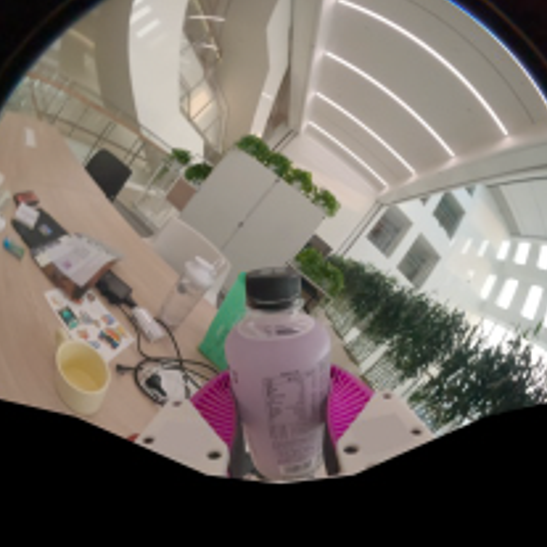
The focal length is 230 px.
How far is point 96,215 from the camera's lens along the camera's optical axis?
2.394ft

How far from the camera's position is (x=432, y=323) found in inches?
93.40

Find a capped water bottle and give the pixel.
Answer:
(276, 363)

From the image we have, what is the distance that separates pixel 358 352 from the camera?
136.98 inches

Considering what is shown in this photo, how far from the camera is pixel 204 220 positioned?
287.3 cm

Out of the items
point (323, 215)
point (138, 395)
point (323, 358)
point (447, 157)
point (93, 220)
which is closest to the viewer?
point (323, 358)

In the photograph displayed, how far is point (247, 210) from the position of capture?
284.3 centimetres

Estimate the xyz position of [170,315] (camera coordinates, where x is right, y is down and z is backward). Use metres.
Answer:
(-0.277, 0.113, -0.570)

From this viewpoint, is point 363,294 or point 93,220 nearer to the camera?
point 93,220

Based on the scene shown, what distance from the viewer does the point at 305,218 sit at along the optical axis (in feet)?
9.278

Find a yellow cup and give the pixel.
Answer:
(83,371)

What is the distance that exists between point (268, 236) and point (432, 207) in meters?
5.419

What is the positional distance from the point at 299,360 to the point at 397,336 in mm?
3363

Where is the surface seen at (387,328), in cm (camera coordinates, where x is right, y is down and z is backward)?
(173.2, 85.2, -316.2)

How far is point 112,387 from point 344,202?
24.042 feet

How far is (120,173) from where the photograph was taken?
1.307m

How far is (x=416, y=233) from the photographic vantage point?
563.6 cm

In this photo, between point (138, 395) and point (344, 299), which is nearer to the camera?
point (138, 395)

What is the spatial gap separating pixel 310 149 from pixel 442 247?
4982 millimetres
